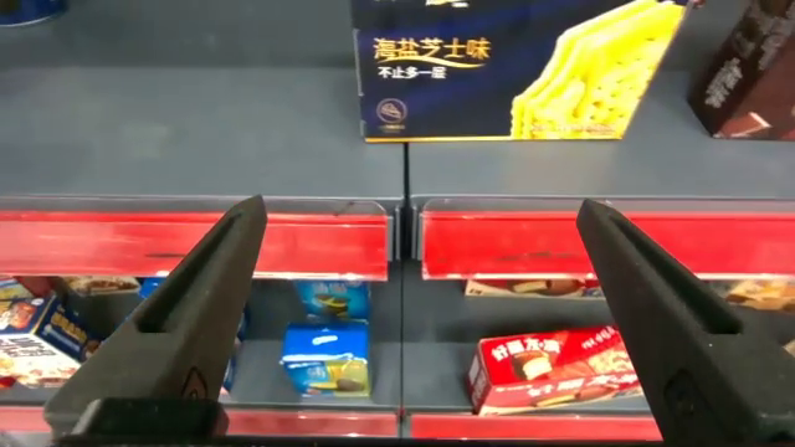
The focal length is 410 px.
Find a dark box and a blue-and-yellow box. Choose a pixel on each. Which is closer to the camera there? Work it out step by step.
Dark box: pixel (743, 92), depth ≈ 23.6 cm
Blue-and-yellow box: pixel (324, 354), depth ≈ 48.3 cm
Compare the depths: 23.6 < 48.3
Answer: dark box
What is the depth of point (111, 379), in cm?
6.6
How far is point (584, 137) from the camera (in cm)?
25.7
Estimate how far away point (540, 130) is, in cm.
25.4
